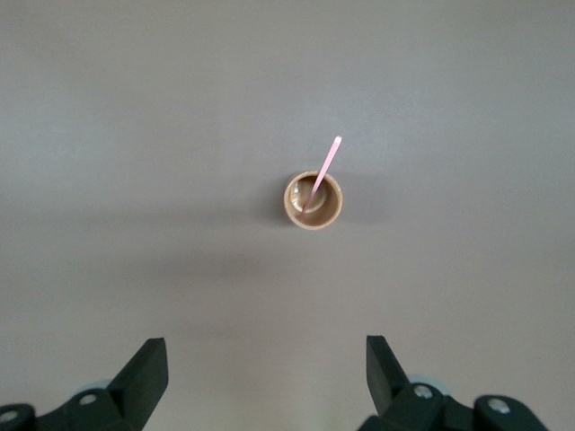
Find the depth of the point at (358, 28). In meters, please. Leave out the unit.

0.567

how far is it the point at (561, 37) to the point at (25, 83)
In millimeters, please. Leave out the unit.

895

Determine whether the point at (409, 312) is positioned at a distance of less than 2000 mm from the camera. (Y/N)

Y.

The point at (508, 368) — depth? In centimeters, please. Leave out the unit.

66.2

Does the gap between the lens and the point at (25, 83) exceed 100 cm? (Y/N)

N.

